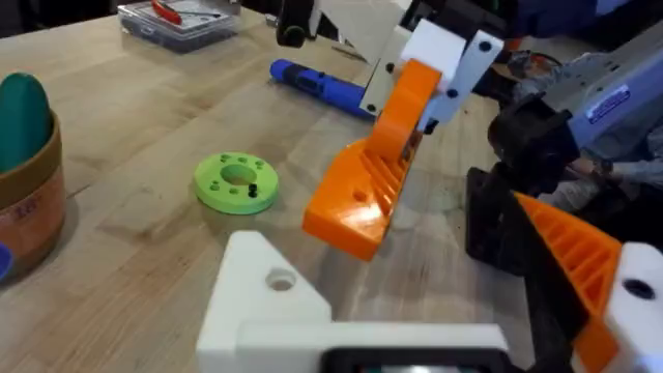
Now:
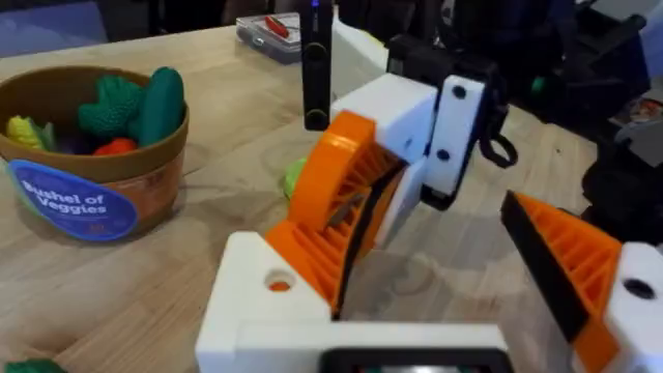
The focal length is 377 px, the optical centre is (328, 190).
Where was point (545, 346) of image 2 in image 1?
[474, 305]
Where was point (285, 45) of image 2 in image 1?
[178, 32]
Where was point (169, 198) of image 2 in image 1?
[52, 226]
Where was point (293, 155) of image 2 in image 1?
[203, 154]
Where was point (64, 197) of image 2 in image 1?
out of view
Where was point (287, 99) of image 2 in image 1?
[189, 92]
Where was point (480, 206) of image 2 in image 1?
hidden
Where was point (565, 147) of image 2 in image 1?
[471, 107]
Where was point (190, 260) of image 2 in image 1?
[91, 293]
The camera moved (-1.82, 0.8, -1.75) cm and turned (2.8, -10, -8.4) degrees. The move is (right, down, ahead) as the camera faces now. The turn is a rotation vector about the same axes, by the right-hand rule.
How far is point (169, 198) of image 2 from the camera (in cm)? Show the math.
Match in image 1: (52, 226)
Lens distortion: small
With the camera's turn undone = (52, 226) rotated by (-2.8, 10, 8.4) degrees = (138, 208)
Shift in x = 138 - 169 = -31 px
Pixels from centre = 138 - 328 = -190 px
Depth = (focal length * move right - pixels from centre * move ahead) / shift = (377 * (-1.82) - (-190) * (-1.75)) / (-31) = (-686.14 - 332.5) / (-31) = -1018.64 / (-31) = 32.9 cm
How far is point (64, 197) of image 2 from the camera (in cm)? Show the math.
Match in image 1: out of view, so can't triangulate
Estimated depth ≈ 26.6 cm
